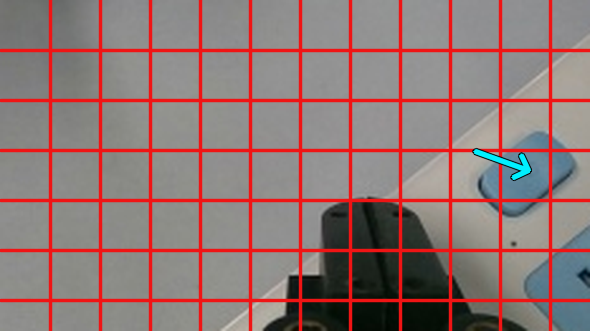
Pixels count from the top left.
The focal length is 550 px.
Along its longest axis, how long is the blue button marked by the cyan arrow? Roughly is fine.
2 cm.
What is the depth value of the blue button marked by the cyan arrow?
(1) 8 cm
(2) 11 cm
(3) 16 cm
(2)
